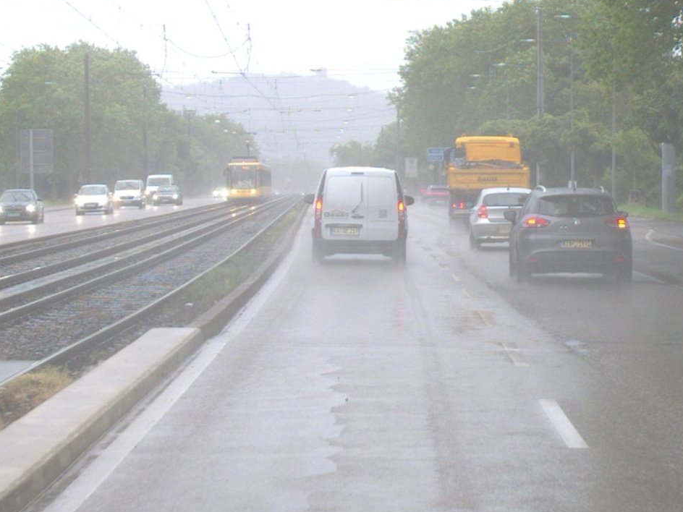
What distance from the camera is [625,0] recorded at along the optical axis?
52672 millimetres

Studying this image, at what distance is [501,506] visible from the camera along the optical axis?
11.7 meters

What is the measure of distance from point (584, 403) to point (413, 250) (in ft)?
89.9

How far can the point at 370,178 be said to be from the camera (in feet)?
146

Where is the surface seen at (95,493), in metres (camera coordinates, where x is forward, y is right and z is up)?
(12.21, -1.20, -1.15)

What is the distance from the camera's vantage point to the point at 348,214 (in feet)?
146

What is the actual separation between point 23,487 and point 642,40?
42369 mm

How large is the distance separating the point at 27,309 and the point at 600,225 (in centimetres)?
897

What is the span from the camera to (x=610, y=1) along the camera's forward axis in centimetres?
5594

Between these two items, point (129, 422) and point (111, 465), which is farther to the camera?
point (129, 422)

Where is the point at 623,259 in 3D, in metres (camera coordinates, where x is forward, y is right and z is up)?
(35.68, 4.07, -0.06)

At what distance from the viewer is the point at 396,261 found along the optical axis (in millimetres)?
44411

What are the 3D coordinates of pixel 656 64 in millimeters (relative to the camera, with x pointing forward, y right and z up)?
(52425, 6686, 4058)

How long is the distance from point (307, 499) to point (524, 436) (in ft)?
10.6

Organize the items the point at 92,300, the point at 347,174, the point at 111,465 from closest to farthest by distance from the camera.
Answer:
1. the point at 111,465
2. the point at 92,300
3. the point at 347,174

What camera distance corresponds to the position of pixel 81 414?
14891 millimetres

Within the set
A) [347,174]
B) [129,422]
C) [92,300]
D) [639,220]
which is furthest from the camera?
[347,174]

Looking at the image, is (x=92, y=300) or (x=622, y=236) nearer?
(x=92, y=300)

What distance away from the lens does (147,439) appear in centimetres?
1438

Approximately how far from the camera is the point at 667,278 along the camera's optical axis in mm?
40386

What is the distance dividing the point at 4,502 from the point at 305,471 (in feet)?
8.07

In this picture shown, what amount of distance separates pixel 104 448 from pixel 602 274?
75.9 ft

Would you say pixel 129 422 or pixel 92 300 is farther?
pixel 92 300
